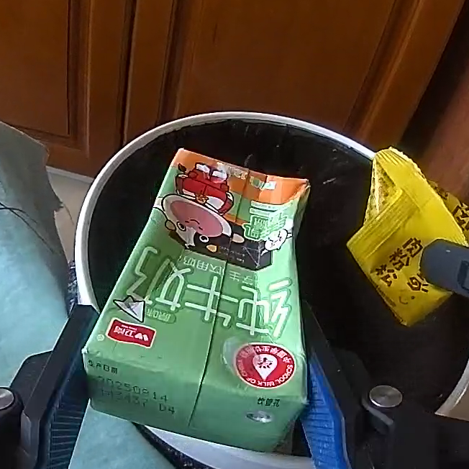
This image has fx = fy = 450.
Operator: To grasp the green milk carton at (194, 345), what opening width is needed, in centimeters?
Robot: 4.5 cm
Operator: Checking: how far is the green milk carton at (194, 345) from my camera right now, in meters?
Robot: 0.095 m
